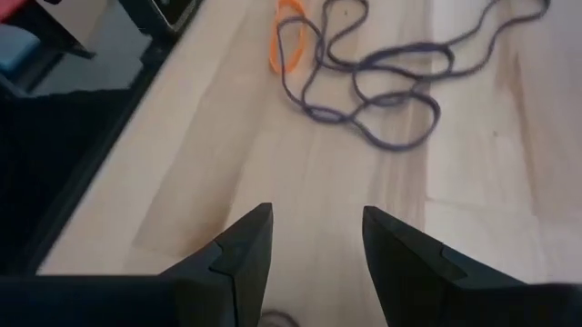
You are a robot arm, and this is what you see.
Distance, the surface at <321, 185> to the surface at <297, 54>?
Approximately 9.6 cm
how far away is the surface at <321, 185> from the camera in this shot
Approximately 14.9 cm
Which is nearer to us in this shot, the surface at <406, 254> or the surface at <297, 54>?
The surface at <406, 254>
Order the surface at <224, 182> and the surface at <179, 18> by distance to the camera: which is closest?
The surface at <224, 182>
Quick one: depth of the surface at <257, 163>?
Approximately 16.2 cm
